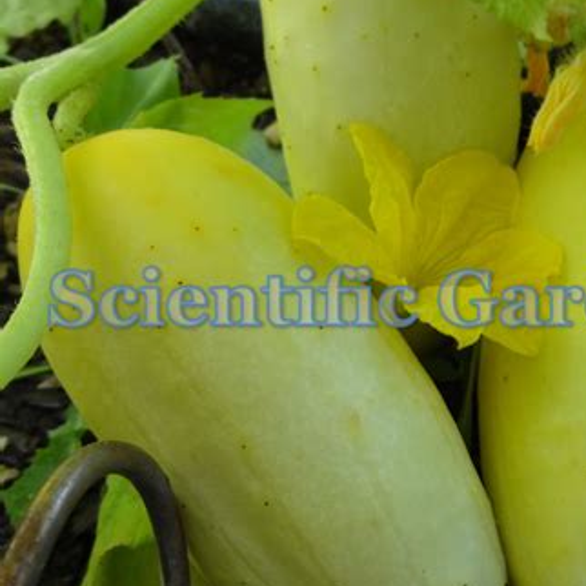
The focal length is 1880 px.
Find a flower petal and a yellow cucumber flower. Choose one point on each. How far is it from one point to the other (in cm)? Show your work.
Flower petal: at (388, 191), depth ≈ 43.3 cm
Yellow cucumber flower: at (437, 237), depth ≈ 44.8 cm
Difference in the image plane ≈ 1.5 cm
Depth difference = 44.8 − 43.3 = 1.5 cm
Straight-line distance = √(difference in the image plane² + depth difference²) = √(1.5² + 1.5²) = 2.1 cm
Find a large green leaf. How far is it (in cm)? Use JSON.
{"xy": [128, 575], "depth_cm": 45.7}
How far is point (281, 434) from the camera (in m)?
0.407
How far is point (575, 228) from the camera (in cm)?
43.9
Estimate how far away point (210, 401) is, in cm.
40.5
